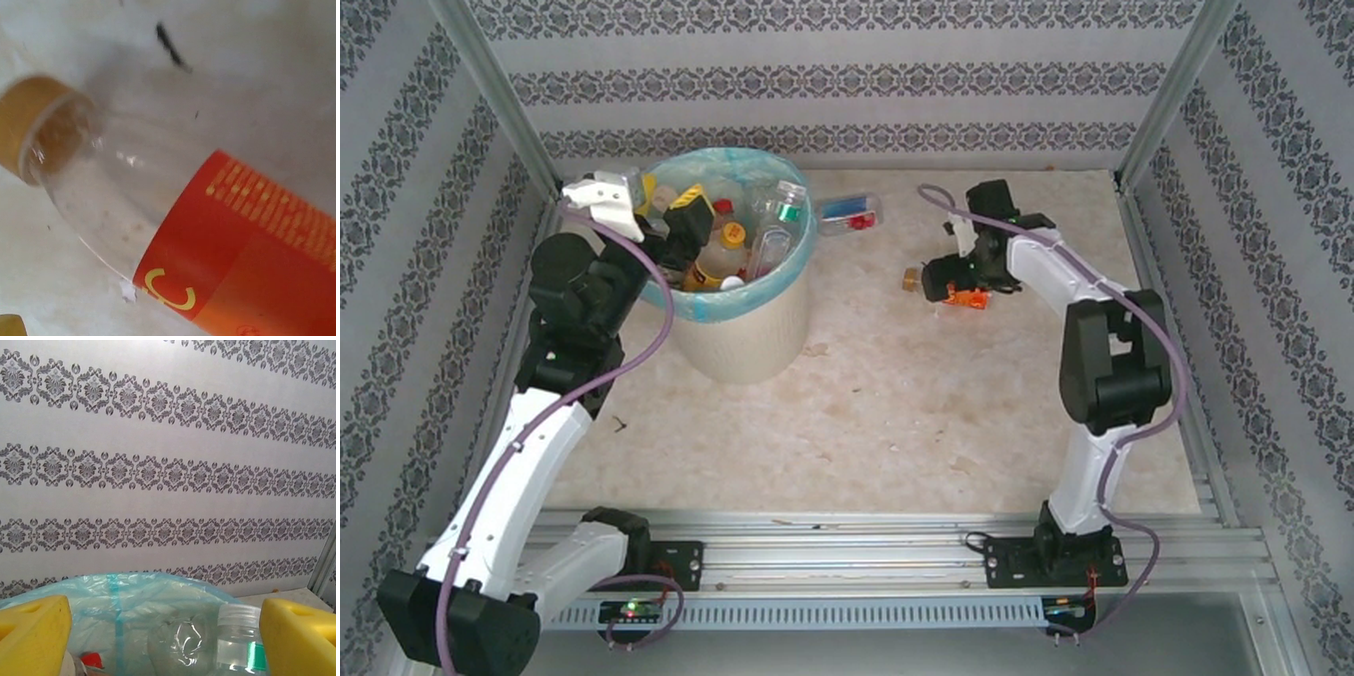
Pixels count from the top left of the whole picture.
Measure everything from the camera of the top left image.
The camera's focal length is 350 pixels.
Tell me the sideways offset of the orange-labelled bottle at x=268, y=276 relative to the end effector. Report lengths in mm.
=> 20 to the right
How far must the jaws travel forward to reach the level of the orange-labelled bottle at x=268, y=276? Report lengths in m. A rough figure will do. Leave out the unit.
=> 0.01
